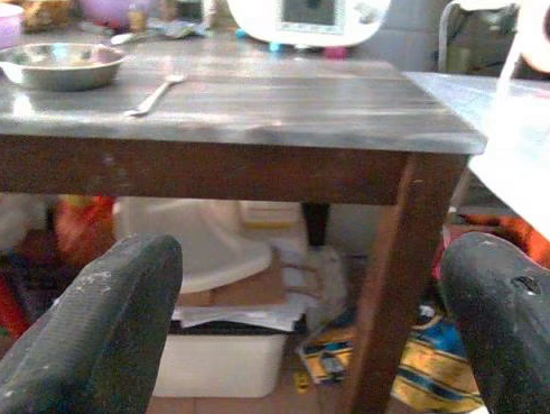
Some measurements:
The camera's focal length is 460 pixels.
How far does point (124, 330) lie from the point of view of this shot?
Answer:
Roughly 68 millimetres.
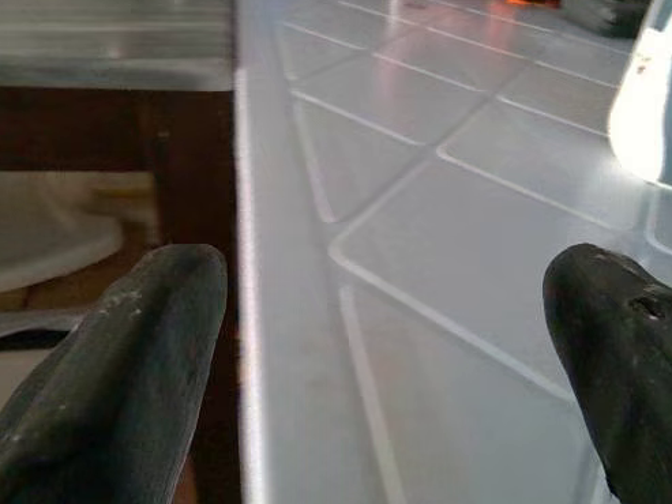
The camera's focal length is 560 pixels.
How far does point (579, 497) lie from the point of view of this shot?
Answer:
Roughly 133 millimetres.
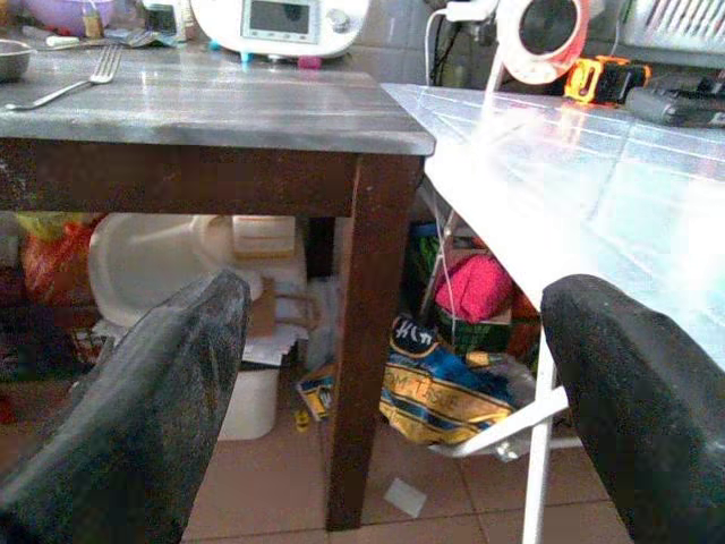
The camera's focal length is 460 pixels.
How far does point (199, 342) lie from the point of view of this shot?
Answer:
Roughly 74 millimetres.
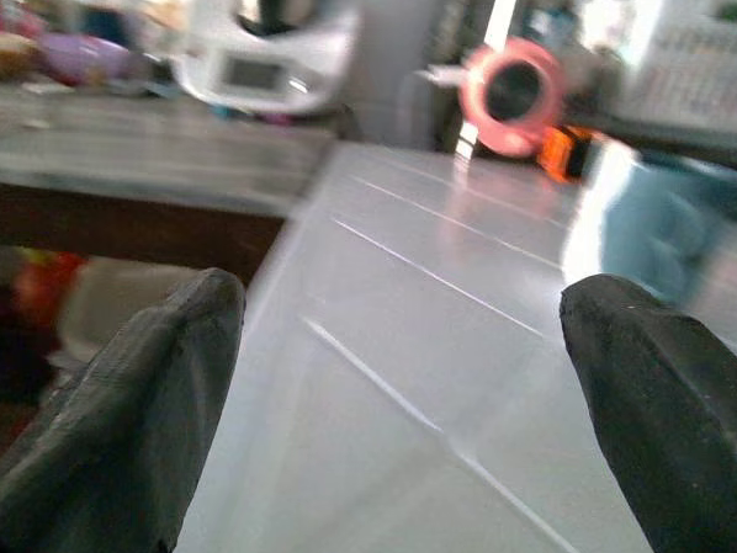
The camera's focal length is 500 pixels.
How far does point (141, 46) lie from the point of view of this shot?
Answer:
Roughly 984 millimetres.
